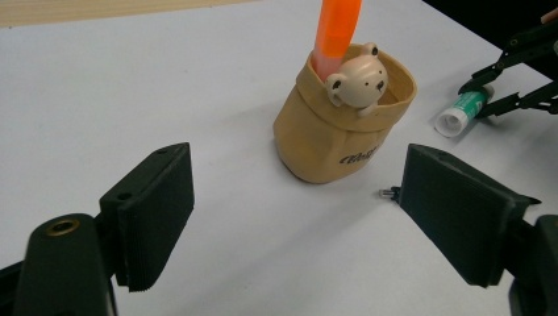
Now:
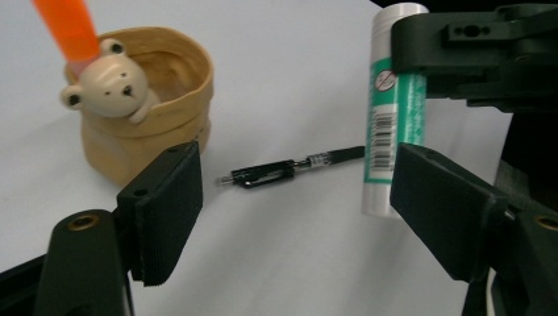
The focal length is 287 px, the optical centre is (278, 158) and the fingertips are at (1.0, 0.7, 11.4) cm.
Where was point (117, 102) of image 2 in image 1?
[369, 93]
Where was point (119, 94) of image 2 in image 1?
[374, 86]
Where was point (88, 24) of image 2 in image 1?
[352, 31]
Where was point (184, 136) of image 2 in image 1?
[374, 141]
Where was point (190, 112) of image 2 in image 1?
[391, 120]
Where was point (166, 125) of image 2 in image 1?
[373, 126]
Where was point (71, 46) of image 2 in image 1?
[331, 45]
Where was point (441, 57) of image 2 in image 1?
out of view
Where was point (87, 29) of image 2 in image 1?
[349, 35]
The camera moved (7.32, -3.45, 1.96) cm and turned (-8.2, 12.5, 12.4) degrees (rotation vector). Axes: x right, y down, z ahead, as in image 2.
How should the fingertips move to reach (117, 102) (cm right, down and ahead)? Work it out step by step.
Same point in image 1: (369, 93)
Lens distortion: small
Without the rotation = (369, 93) rotated by (8.2, -12.5, -12.4) degrees = (286, 40)
Disparity in x = 286 - 117 = 169 px
Pixels from centre = 286 - 278 = 8 px
Depth = (focal length * move right - pixels from centre * move ahead) / disparity = (287 * 7.32 - 8 * 1.96) / 169 = (2100.84 - 15.68) / 169 = 2085.16 / 169 = 12.3 cm
Right of the camera = (x - centre x) * depth / focal length = (117 - 278) * 12.3 / 287 = -6.9 cm
Down from the camera = (y - centre y) * depth / focal length = (102 - 158) * 12.3 / 287 = -2.4 cm
Offset = (right, down, depth) - fingertips = (-6.9, -2.4, 12.3) - (1.0, 0.7, 11.4) = (-7.9, -3.1, 0.9) cm
Is that point where the fingertips would close? no
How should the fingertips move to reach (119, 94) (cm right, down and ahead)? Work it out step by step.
Same point in image 1: (374, 86)
Lens distortion: small
Without the rotation = (374, 86) rotated by (8.2, -12.5, -12.4) degrees = (290, 32)
Disparity in x = 290 - 119 = 171 px
Pixels from centre = 290 - 278 = 12 px
Depth = (focal length * move right - pixels from centre * move ahead) / disparity = (287 * 7.32 - 12 * 1.96) / 171 = (2100.84 - 23.52) / 171 = 2077.32 / 171 = 12.1 cm
Right of the camera: about -6.8 cm
Down from the camera: about -2.8 cm
Offset = (right, down, depth) - fingertips = (-6.8, -2.8, 12.1) - (1.0, 0.7, 11.4) = (-7.8, -3.5, 0.7) cm
Is that point where the fingertips would close? no
